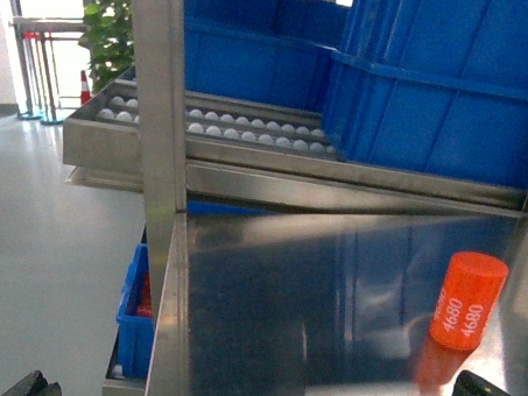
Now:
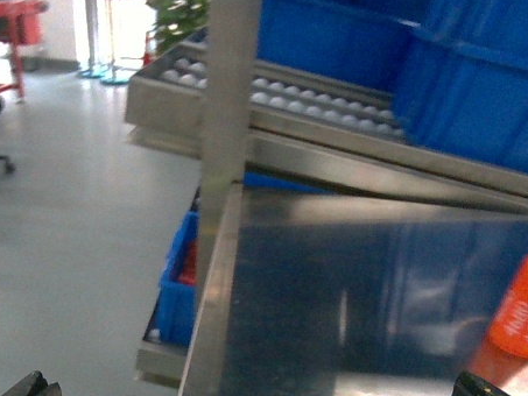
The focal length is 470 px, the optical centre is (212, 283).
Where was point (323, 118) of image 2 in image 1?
[258, 142]
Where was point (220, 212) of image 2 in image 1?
[168, 242]
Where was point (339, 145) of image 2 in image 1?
[275, 166]
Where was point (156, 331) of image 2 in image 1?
[119, 367]
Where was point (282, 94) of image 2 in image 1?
[217, 123]
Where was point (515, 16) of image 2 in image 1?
[418, 38]
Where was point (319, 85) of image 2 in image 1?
[251, 111]
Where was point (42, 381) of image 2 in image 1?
on the gripper
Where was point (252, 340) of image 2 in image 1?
[208, 366]
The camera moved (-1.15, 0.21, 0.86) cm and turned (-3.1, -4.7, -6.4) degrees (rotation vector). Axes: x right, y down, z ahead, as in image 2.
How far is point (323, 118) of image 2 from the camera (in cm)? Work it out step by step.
Match in image 1: (258, 142)
Lens distortion: small
Corrected for the turn = (258, 142) rotated by (3.1, 4.7, 6.4) degrees = (316, 120)
Shift in x = 316 - 323 = -7 px, too small to triangulate
Depth ~ 92.5 cm
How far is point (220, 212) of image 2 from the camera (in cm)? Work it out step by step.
Match in image 1: (168, 242)
Lens distortion: small
Corrected for the turn = (168, 242) rotated by (3.1, 4.7, 6.4) degrees = (213, 214)
Shift in x = 213 - 220 = -7 px, too small to triangulate
Depth ~ 75.6 cm
